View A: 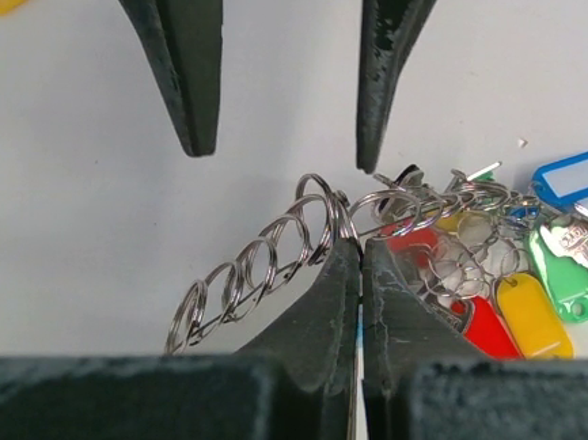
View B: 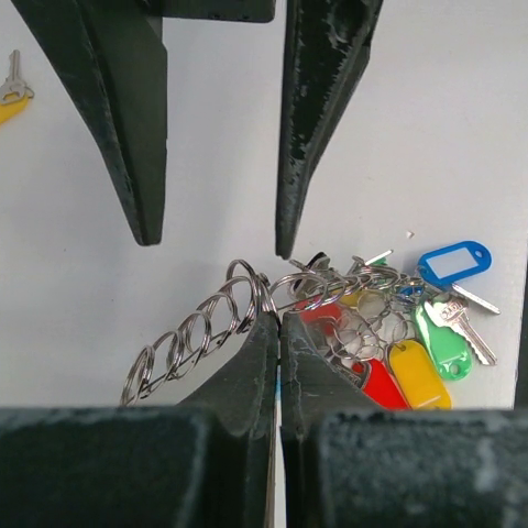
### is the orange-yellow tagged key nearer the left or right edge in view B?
right

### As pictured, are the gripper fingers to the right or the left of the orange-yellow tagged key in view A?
left

